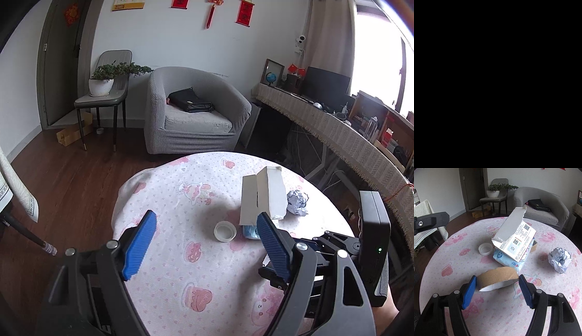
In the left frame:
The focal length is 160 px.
**Which is farther out, the cap located at 224,231 or the potted plant located at 103,85?**
potted plant

**How broad is the cap located at 224,231, in cm? Just the number.**
3.2

**whats closer to the camera the cloth-covered counter located at 336,129 or the grey armchair located at 193,116**
cloth-covered counter

**Taking depth into account, what's the distance between the ball located at 297,203 and the cloth-covered counter located at 336,129, in cm? Just the number.**
78.4

